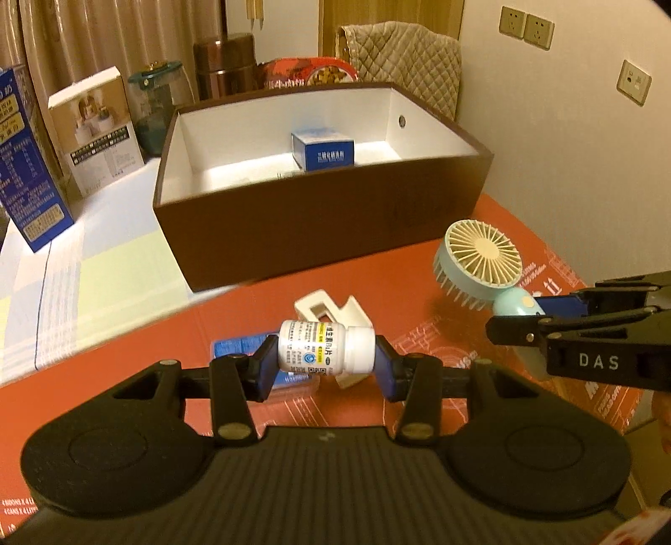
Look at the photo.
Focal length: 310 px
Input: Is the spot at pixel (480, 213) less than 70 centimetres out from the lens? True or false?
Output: True
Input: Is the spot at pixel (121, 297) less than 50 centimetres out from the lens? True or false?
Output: True
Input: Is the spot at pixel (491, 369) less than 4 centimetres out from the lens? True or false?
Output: False
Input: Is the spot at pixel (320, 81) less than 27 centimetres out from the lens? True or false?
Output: False
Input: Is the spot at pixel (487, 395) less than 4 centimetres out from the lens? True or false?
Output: False
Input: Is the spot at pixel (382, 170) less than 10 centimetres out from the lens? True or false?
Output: False
